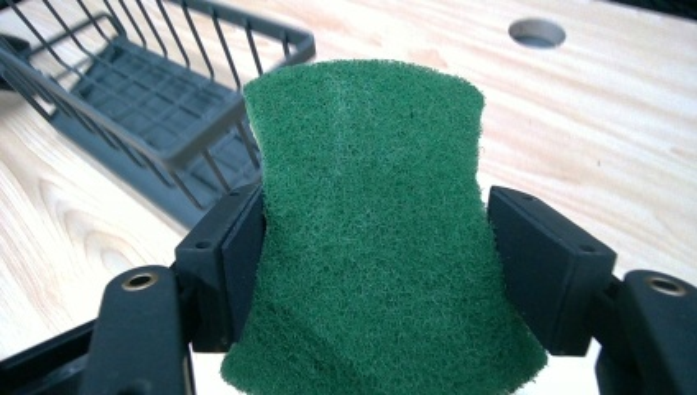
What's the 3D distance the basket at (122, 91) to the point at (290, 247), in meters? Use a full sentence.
Going straight from the basket at (122, 91) to the point at (290, 247) covers 0.288 m.

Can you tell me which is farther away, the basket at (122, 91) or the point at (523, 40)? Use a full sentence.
Between the basket at (122, 91) and the point at (523, 40), the one lying at greater depth is the point at (523, 40).

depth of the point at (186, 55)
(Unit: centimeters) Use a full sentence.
The depth of the point at (186, 55) is 35.5 cm.

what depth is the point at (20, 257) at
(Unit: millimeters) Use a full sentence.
Measured from the camera, the point at (20, 257) is 233 mm away.

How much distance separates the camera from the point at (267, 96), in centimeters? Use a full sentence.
In camera coordinates, the point at (267, 96) has a depth of 9.0 cm.

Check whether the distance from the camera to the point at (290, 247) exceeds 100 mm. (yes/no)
no

